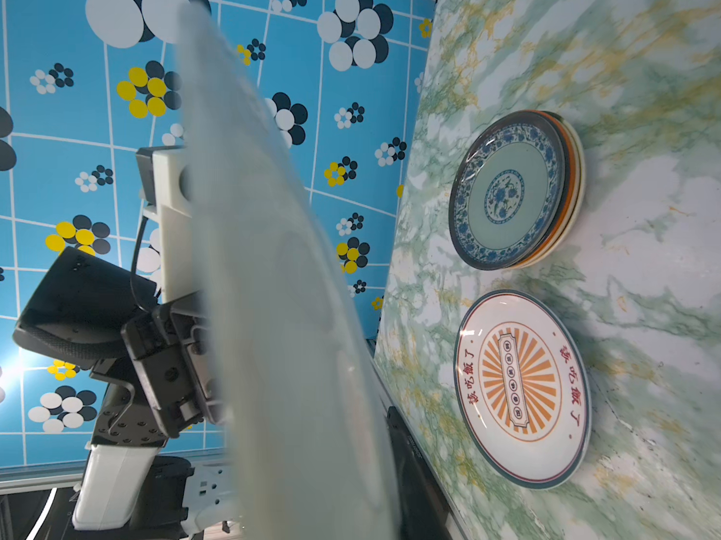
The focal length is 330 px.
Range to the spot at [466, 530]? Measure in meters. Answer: 0.391 meters or so.
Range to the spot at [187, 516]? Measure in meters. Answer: 0.398 meters or so.
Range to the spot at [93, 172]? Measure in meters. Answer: 0.537 meters or so.
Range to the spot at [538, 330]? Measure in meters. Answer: 0.319 meters or so.
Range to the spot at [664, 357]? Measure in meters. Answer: 0.230 meters or so.
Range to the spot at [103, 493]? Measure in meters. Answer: 0.311 meters or so.
